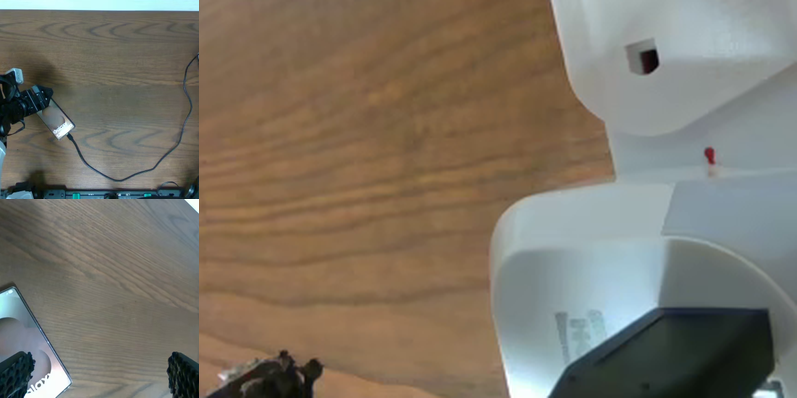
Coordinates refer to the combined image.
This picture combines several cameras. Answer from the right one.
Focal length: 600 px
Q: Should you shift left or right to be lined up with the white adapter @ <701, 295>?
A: Right
